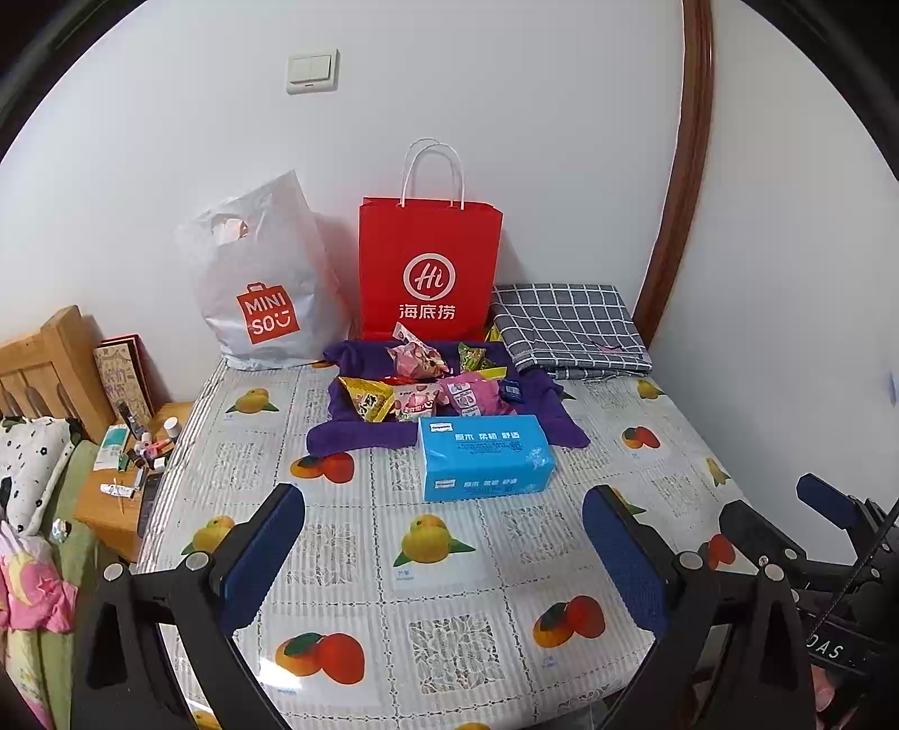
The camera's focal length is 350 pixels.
> After a top-bottom mirror of this image, would the part of the white plastic shopping bag near (262, 287) sit in the right or left half?
left
> Is the white plastic shopping bag near (262, 287) closer to the image's right edge than to its left edge?
no
